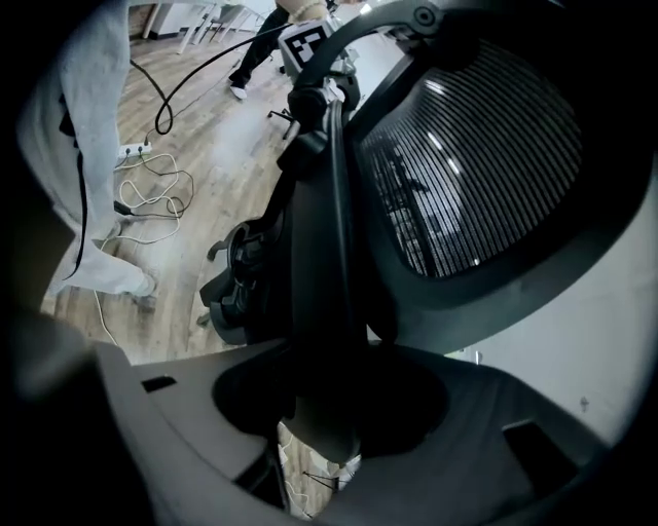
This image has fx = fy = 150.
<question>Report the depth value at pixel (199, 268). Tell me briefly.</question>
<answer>The depth of pixel (199, 268) is 29.1 in.</answer>
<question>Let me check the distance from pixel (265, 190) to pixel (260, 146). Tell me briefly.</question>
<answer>The actual distance between pixel (265, 190) and pixel (260, 146) is close to 21.3 in.</answer>
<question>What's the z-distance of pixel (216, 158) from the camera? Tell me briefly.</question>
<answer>Measured from the camera, pixel (216, 158) is 35.2 in away.</answer>
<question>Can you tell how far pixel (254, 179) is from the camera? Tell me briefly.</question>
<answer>In camera coordinates, pixel (254, 179) has a depth of 45.3 in.</answer>
